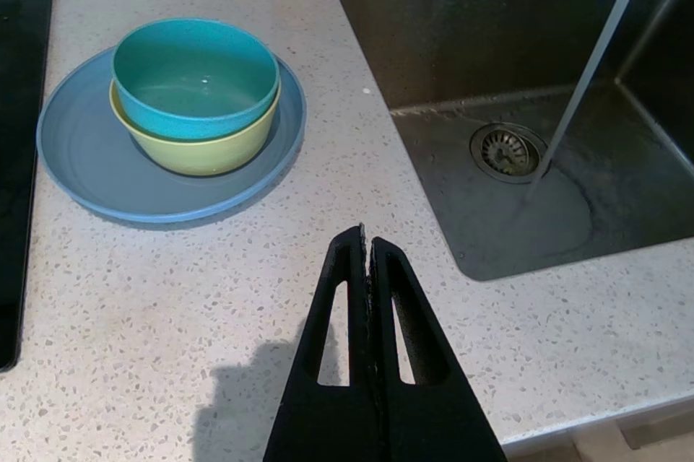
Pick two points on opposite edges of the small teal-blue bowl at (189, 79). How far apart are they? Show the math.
Physical size: about 11.2 cm
Opposite edges: (115, 79), (278, 79)
Apparent size = 278 - 115 = 163 px
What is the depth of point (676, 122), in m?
0.69
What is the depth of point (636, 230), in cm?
63.3
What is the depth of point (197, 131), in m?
0.30
